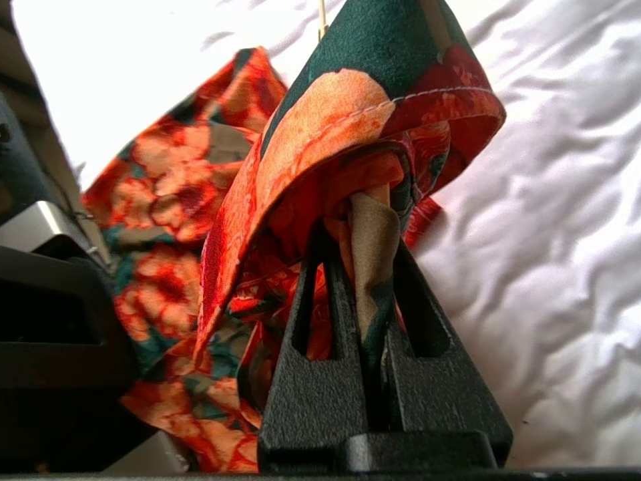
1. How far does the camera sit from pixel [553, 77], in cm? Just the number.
37.4
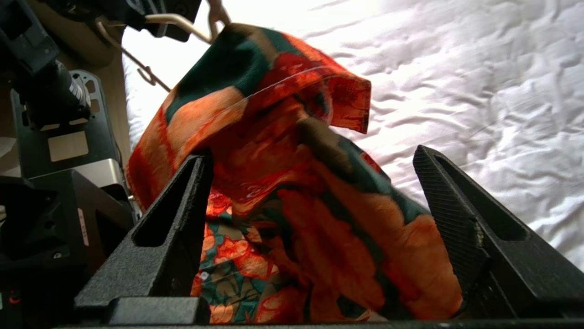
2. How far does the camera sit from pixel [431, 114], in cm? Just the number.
58.8
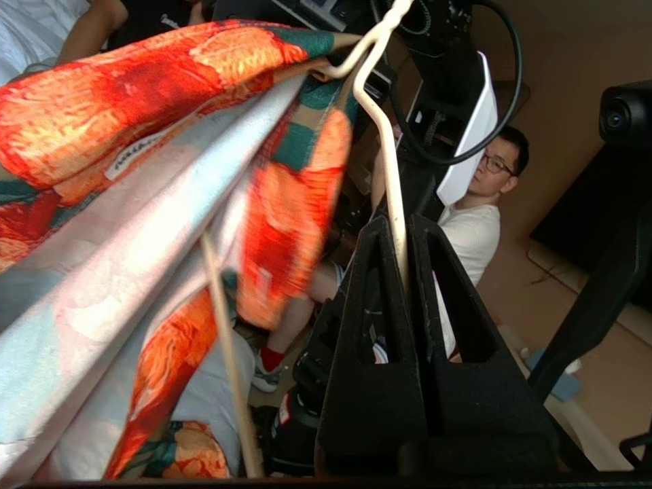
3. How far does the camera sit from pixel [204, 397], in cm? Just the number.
62.8
